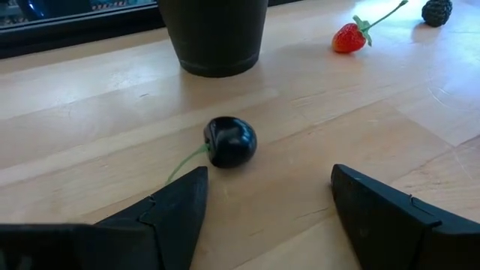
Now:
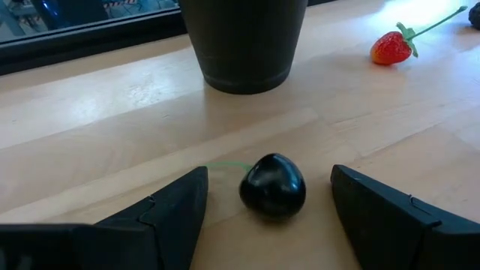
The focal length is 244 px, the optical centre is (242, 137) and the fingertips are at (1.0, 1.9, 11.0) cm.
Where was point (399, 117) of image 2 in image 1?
[349, 95]
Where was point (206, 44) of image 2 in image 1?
[181, 31]
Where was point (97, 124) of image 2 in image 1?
[79, 102]
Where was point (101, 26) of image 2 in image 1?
[86, 17]
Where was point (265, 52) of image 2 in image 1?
[233, 38]
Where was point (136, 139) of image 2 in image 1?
[115, 115]
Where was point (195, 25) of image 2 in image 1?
[170, 13]
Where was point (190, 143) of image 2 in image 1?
[164, 117]
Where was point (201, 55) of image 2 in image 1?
[176, 42]
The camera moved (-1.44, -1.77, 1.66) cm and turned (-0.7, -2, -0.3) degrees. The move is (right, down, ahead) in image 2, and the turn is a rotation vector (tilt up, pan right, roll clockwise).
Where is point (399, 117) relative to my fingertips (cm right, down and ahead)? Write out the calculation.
In image 1: (349, 95)
Lens distortion: small
With the camera's turn undone = (349, 95) rotated by (0.7, 2, 0.3) degrees = (360, 92)
Shift in x = 360 − 399 = -39 px
Pixels from centre = 360 − 242 = 118 px
Depth = (focal length × move right − pixels from centre × move ahead) / shift = (244 × (-1.44) − 118 × 1.66) / (-39) = (-351.36 − 195.88) / (-39) = -547.24 / (-39) = 14.0 cm
Right of the camera = (x − centre x) × depth / focal length = (399 − 242) × 14.0 / 244 = 9.0 cm
Down from the camera = (y − centre y) × depth / focal length = (117 − 137) × 14.0 / 244 = -1.1 cm
From the fingertips = (right, down, depth) − fingertips = (9.0, -1.1, 14.0) − (1.0, 1.9, 11.0) = (8.0, -3.0, 3.0) cm
If I closed now, would that point be between the fingertips? no
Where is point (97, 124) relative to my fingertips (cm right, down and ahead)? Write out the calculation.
In image 1: (79, 102)
Lens distortion: small
With the camera's turn undone = (79, 102) rotated by (0.7, 2, 0.3) degrees = (91, 99)
Shift in y = 99 − 124 = -25 px
Pixels from centre = 99 − 137 = -38 px
Depth = (focal length × move down − pixels from centre × move ahead) / shift = (244 × (-1.77) − (-38) × 1.66) / (-25) = (-431.88 − (-63.08)) / (-25) = -368.8 / (-25) = 14.8 cm
Right of the camera = (x − centre x) × depth / focal length = (97 − 242) × 14.8 / 244 = -8.8 cm
Down from the camera = (y − centre y) × depth / focal length = (124 − 137) × 14.8 / 244 = -0.8 cm
From the fingertips = (right, down, depth) − fingertips = (-8.8, -0.8, 14.8) − (1.0, 1.9, 11.0) = (-9.8, -2.7, 3.8) cm
If I closed now, would that point be between the fingertips? no
